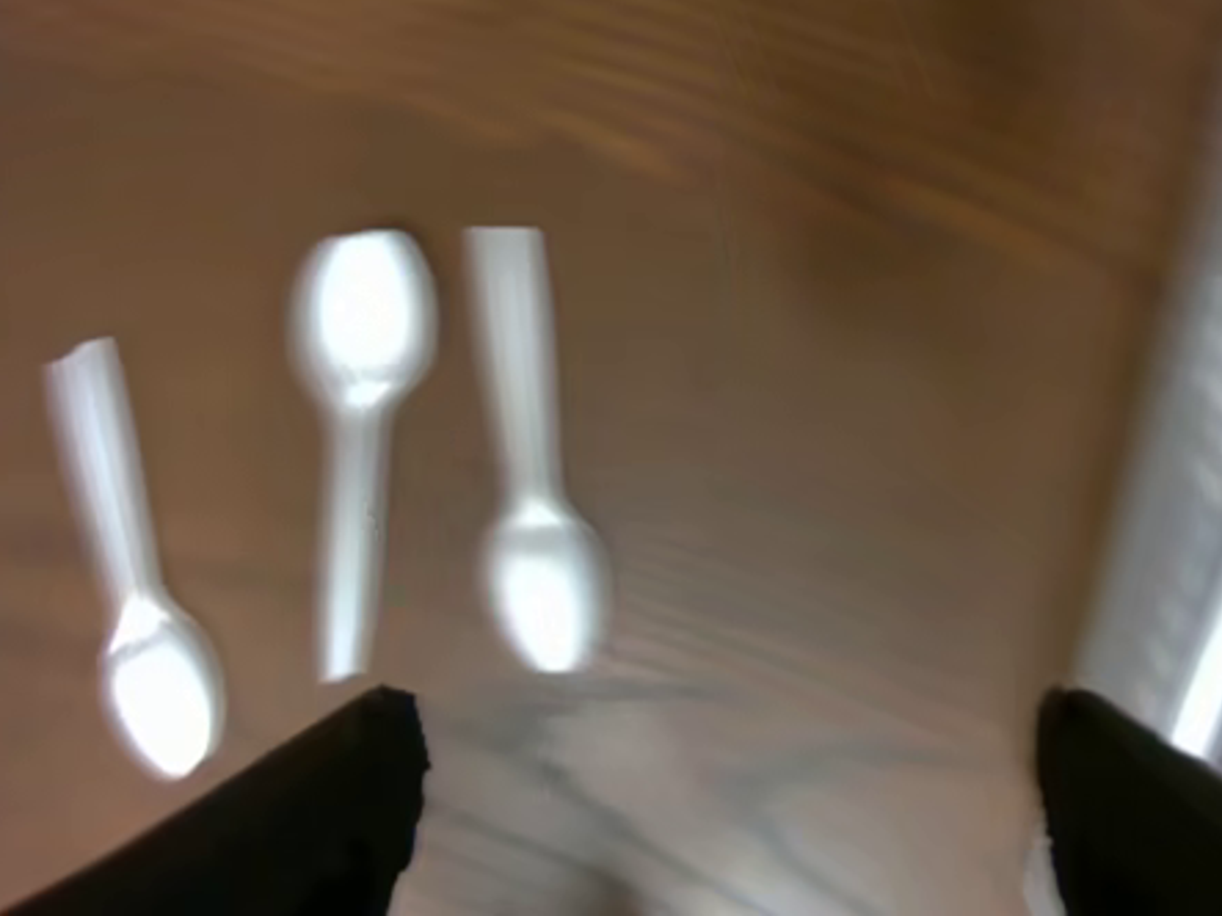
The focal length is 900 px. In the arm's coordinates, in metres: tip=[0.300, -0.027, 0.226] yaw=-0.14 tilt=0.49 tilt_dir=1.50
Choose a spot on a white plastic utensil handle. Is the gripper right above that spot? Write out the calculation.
White plastic utensil handle: at (86, 387)
Going straight down, the gripper lands at: (742, 535)
Gap right in the picture ≈ -0.256 m
Gap up in the picture ≈ 0.053 m
Picture right, in the arm's axes = (cos(yaw), sin(yaw)) = (cos(-0.14), sin(-0.14)) = (0.990, -0.140)
Picture up, in the arm's axes = (-sin(yaw), cos(yaw)) = (0.140, 0.990)
Move = gap right × picture right + gap up × picture up = -0.256 × (0.990, -0.140) + 0.053 × (0.140, 0.990) = (-0.246, 0.088) m
New position = tip + move = (0.300, -0.027) + (-0.246, 0.088) = (0.054, 0.061) m
Distance to move = √((-0.246)² + 0.088²) = 0.261 m
Lined up (within 0.02 m)? 0.261 ≥ 0.02, so no
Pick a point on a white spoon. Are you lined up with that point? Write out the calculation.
White spoon: at (362, 307)
Going straight down, the gripper lands at: (742, 535)
Gap right in the picture ≈ -0.144 m
Gap up in the picture ≈ 0.083 m
Picture right, in the arm's axes = (cos(yaw), sin(yaw)) = (cos(-0.14), sin(-0.14)) = (0.990, -0.140)
Picture up, in the arm's axes = (-sin(yaw), cos(yaw)) = (0.140, 0.990)
Move = gap right × picture right + gap up × picture up = -0.144 × (0.990, -0.140) + 0.083 × (0.140, 0.990) = (-0.131, 0.102) m
New position = tip + move = (0.300, -0.027) + (-0.131, 0.102) = (0.169, 0.075) m
Distance to move = √((-0.131)² + 0.102²) = 0.166 m
Lined up (within 0.02 m)? 0.166 ≥ 0.02, so no
